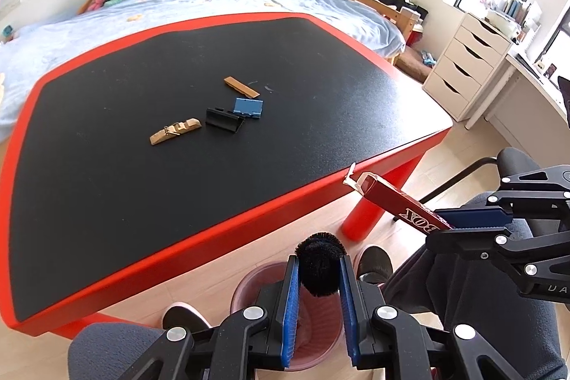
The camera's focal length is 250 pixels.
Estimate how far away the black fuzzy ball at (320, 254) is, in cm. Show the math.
Real size: about 3.2 cm
Endpoints: (317, 232), (327, 295)
Size in the image = sqrt((327 - 317)^2 + (295 - 232)^2) = 64 px
Depth = focal length * real size / size in the image = 250 * 3.2 / 64 = 12.5 cm
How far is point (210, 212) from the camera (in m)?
0.200
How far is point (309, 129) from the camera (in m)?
0.285
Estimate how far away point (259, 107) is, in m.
0.271
